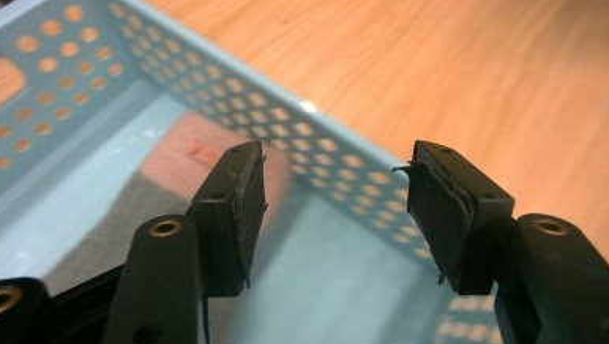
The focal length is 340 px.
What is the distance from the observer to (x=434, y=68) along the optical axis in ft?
0.937

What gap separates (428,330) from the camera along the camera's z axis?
0.657ft

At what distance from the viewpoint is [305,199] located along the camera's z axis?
0.763 ft

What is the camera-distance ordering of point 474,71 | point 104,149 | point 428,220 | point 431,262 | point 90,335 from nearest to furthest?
1. point 90,335
2. point 428,220
3. point 431,262
4. point 104,149
5. point 474,71

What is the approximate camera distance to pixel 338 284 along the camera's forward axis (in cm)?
21.2

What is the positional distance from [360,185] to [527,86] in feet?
0.665

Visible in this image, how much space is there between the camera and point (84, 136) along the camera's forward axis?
9.74 inches

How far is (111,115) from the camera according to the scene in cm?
25.6

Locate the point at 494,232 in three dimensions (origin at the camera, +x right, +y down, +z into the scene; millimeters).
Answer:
(43, 14, 75)

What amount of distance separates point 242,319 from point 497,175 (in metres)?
0.203

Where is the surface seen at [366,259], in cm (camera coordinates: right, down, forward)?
(4.0, 5.6, 21.8)

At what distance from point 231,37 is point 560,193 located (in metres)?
0.285

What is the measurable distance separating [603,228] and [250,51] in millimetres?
296

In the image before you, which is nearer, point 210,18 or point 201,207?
point 201,207

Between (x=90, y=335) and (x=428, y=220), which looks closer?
(x=90, y=335)

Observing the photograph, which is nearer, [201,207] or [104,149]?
[201,207]

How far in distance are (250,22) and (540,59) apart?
258 millimetres

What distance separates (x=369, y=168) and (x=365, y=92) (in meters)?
0.127

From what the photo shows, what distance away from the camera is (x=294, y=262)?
0.217 metres

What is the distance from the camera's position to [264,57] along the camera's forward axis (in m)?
0.284

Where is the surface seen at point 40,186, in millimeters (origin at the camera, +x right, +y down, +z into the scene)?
(-177, 10, 233)

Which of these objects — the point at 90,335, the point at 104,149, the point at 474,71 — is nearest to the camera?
the point at 90,335

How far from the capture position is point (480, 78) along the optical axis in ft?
0.930
